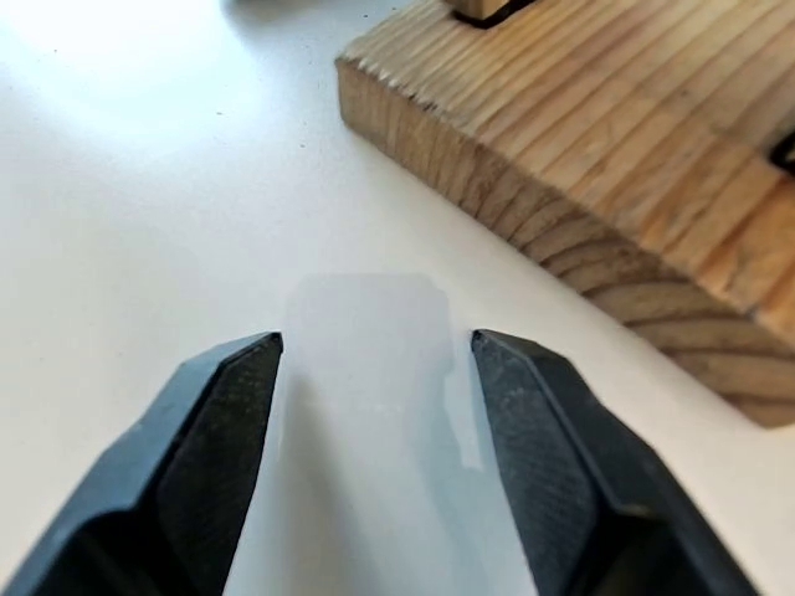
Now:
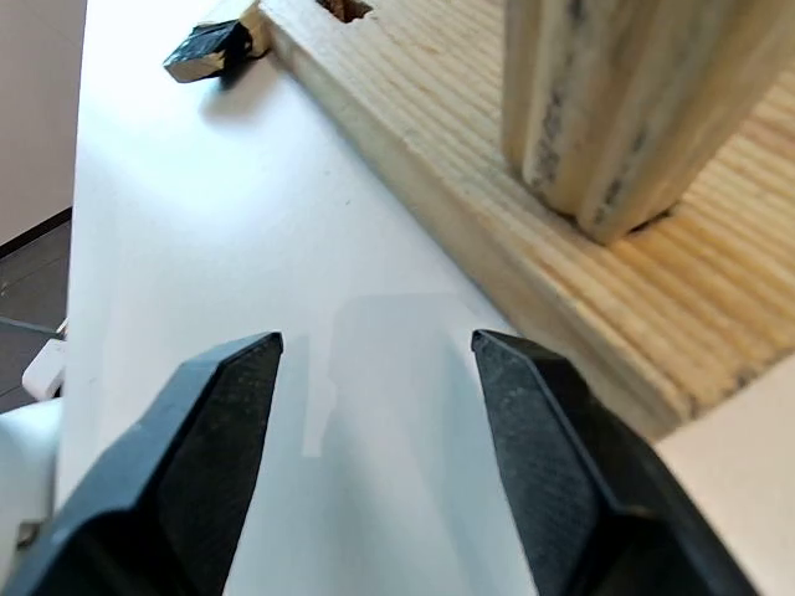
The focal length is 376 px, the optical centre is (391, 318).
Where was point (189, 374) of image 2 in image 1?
on the gripper
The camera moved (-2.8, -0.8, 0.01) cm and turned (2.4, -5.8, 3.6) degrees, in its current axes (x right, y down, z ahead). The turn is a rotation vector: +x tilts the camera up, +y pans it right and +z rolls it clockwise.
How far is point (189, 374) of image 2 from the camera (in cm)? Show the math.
Match in image 1: it moves with the camera, so can't triangulate
Depth ≈ 7.0 cm
